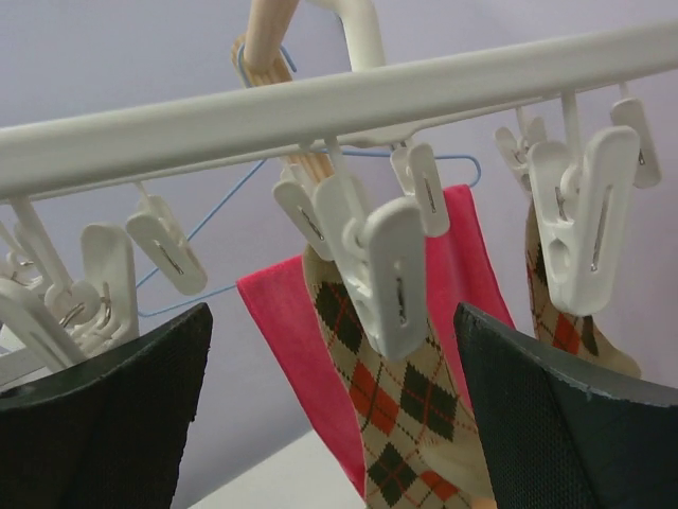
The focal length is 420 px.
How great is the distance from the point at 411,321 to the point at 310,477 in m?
0.633

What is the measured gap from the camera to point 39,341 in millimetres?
105

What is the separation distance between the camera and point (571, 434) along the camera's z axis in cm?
7.5

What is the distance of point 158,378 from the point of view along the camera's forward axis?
0.104 meters

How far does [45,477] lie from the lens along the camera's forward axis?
0.065m

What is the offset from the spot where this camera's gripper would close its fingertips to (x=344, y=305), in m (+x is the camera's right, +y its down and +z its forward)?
(0.005, 0.002, 0.036)

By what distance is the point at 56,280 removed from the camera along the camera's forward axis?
114mm

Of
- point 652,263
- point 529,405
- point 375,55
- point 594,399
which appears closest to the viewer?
point 594,399

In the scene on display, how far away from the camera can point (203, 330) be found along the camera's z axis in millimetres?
140

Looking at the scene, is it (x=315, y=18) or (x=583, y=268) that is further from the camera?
(x=315, y=18)

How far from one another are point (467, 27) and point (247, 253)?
49.3 cm

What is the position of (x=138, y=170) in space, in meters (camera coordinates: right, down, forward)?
(-0.044, -0.019, 0.091)

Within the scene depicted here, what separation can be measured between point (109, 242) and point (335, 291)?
0.306 feet

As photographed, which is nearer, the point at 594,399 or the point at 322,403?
the point at 594,399

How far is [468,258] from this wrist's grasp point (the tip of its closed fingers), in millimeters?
348

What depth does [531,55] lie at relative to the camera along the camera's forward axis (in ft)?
0.331

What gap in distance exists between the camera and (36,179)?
0.085m

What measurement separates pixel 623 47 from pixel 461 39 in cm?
50.6

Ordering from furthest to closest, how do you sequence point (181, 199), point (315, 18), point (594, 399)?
point (315, 18), point (181, 199), point (594, 399)

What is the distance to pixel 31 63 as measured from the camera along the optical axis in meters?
0.607

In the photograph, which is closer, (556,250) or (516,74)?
(516,74)

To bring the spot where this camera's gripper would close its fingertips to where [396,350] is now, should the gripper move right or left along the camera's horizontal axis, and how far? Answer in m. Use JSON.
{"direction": "right", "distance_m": 0.020}

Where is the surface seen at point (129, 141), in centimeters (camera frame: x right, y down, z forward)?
(-4.4, -2.4, 8.8)

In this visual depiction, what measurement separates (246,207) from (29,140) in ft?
2.178

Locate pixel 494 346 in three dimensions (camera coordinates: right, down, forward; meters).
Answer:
(0.043, 0.025, 0.112)

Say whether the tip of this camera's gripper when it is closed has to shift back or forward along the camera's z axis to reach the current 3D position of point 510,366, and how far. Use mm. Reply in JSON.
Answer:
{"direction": "back", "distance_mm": 47}

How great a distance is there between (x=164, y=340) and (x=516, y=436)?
0.092 m
